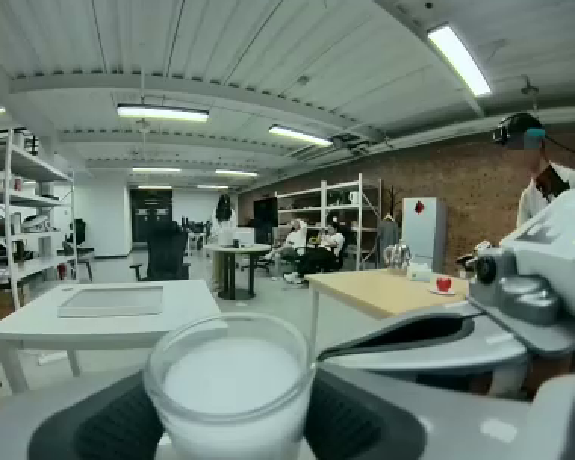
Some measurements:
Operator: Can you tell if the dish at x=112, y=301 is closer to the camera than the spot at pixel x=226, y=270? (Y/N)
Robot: Y
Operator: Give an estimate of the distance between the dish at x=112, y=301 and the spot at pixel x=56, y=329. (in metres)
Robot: 0.217 metres
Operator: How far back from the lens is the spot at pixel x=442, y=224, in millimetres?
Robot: 3151 millimetres
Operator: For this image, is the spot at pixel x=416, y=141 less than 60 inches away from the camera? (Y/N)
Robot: N
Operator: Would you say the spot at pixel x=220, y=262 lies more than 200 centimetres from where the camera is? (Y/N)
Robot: Y
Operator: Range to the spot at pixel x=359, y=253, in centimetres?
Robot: 390.6 centimetres
